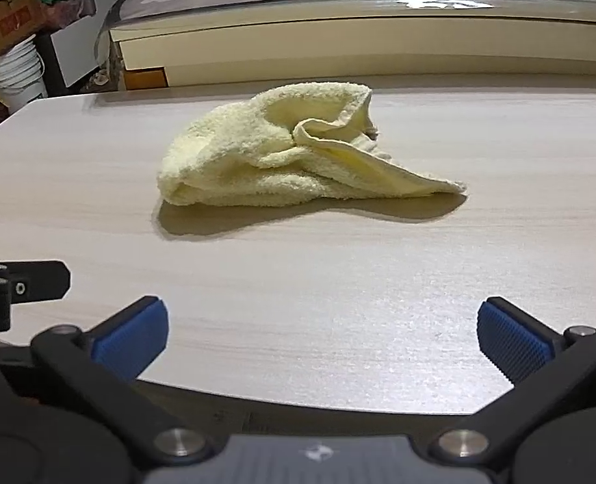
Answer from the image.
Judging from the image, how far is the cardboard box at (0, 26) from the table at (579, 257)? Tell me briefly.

~2430mm

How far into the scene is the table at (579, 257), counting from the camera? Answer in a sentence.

The depth is 252mm.

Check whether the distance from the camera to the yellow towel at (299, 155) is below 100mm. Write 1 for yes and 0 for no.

0

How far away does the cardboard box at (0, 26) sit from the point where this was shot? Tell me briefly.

Looks like 1805mm.

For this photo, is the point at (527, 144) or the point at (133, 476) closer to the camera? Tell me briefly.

The point at (133, 476), by the look of it.

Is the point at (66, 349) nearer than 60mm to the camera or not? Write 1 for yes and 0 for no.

0

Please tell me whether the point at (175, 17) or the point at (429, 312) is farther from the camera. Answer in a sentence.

The point at (175, 17) is further away.

